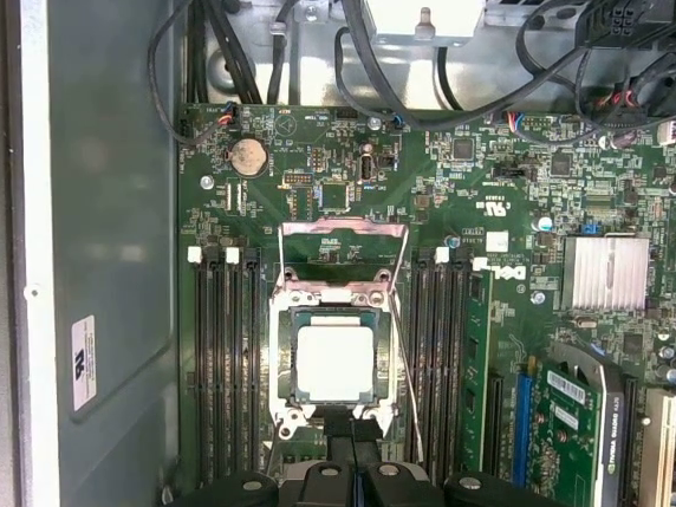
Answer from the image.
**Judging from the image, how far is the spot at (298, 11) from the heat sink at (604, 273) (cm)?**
23.6 cm

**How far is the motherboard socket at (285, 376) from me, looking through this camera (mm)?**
276 mm

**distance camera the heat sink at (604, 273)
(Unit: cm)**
27.4 cm

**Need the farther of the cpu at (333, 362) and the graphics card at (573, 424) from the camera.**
The cpu

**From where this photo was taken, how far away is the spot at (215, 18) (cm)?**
26.7 cm

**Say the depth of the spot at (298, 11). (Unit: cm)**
27.5 cm

